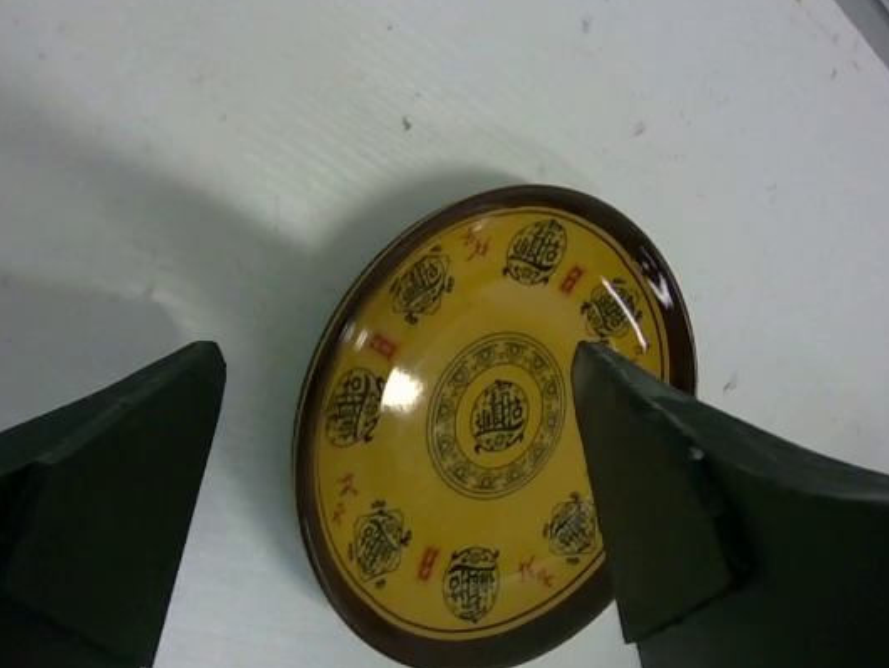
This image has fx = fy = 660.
Sideways move to line up with the yellow patterned plate near (450, 519), please. [m] 0.015 meters right
